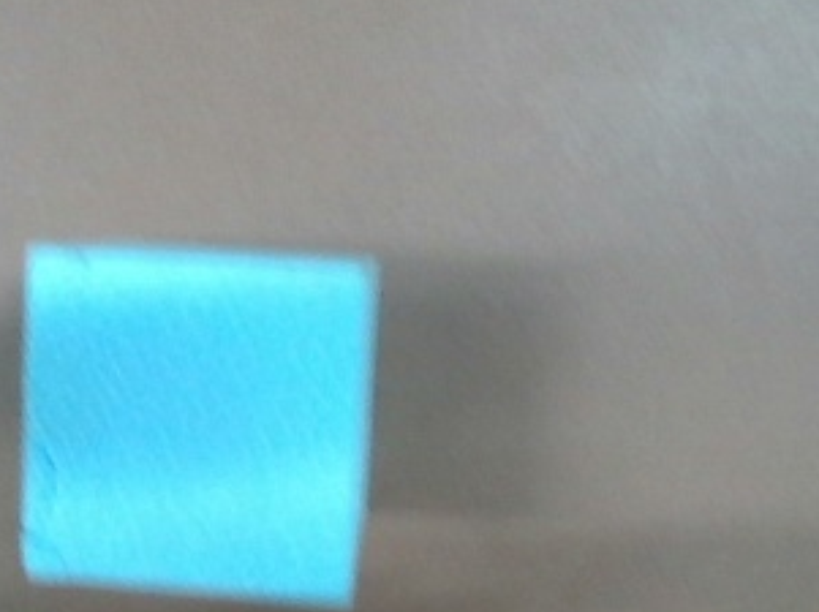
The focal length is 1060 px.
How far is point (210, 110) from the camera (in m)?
0.23
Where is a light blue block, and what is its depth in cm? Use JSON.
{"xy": [199, 382], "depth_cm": 17.7}
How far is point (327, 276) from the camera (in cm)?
17.4
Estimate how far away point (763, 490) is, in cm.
23.1
